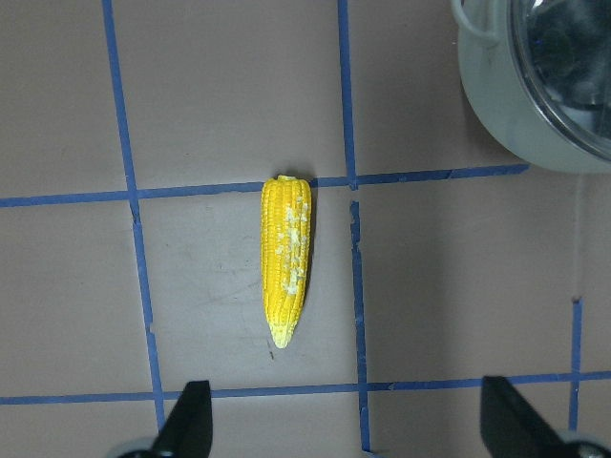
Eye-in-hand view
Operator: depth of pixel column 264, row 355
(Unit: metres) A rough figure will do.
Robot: 0.51 meters.
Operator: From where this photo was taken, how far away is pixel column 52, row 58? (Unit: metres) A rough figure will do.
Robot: 0.46 meters.
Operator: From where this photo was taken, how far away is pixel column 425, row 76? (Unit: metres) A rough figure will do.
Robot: 0.45 meters.
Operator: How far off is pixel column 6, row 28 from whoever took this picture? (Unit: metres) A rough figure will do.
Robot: 0.45 meters.
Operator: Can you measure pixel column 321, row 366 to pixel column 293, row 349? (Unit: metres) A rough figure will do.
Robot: 0.04 meters.
